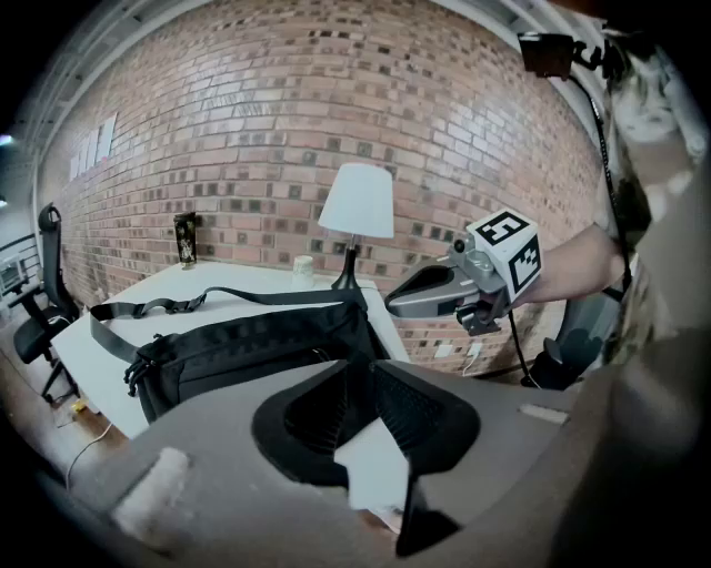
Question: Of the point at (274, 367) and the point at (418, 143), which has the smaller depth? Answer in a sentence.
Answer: Looking at the point at (274, 367) and the point at (418, 143), the camera sits closer to the point at (274, 367).

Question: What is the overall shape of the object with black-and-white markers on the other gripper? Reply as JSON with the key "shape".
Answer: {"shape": "cube"}

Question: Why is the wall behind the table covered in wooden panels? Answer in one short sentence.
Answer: The wall behind the table is brick, not wooden panels.

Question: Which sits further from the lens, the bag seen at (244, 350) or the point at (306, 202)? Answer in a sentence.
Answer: When the point at (306, 202) and the bag seen at (244, 350) are compared by camera distance, the farther is the point at (306, 202).

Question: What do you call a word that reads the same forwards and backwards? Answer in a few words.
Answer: A palindrome

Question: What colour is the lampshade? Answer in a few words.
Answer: White

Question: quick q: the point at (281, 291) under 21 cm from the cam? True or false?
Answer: false

